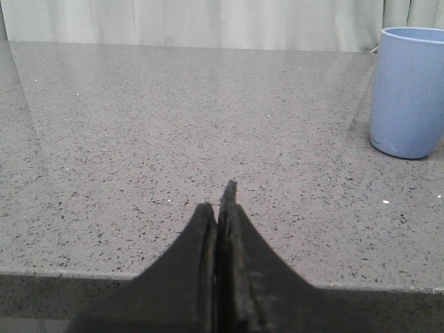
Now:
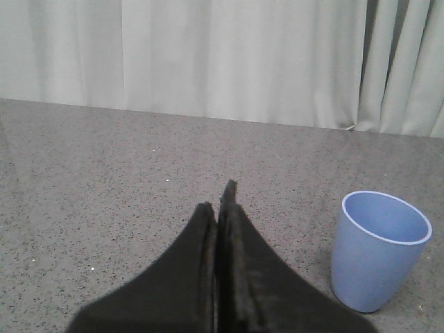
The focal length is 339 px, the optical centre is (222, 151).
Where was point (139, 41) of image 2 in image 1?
out of view
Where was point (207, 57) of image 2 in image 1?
out of view
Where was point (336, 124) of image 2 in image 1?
[359, 47]
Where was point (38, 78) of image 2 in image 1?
[49, 16]
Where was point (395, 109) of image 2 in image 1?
[422, 25]
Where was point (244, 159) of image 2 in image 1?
[264, 71]
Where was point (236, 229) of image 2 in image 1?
on the gripper
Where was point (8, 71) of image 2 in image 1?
[20, 10]
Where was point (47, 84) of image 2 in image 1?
[59, 22]
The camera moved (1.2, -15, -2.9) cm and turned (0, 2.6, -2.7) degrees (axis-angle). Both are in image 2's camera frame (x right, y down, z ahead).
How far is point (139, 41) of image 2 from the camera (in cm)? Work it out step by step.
In image 1: out of view, so can't triangulate
Depth by eye ~ 70.0 cm
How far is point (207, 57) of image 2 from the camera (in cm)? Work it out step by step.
In image 1: out of view, so can't triangulate
Depth by eye ~ 72.8 cm
